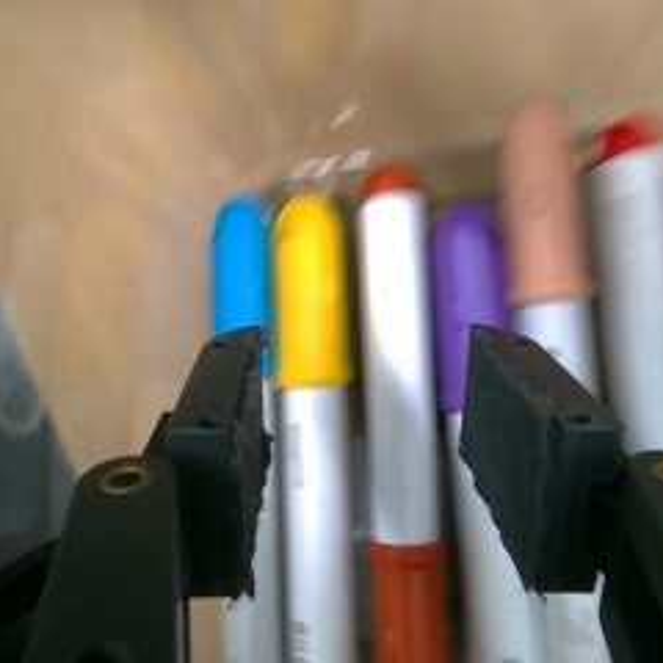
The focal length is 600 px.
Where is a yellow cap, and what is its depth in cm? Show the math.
Position in the image: (313, 357)
Opposite edges: (305, 194), (315, 384)
Span in pixels = sqrt((315 - 305)**2 + (384 - 194)**2) = 190 px
Physical span ~ 4.6 cm
Depth = focal length * physical span / span in pixels = 600 * 4.6 / 190 = 14.5 cm
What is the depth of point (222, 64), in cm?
17.5
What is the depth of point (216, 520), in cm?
7.6
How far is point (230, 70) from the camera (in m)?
0.175
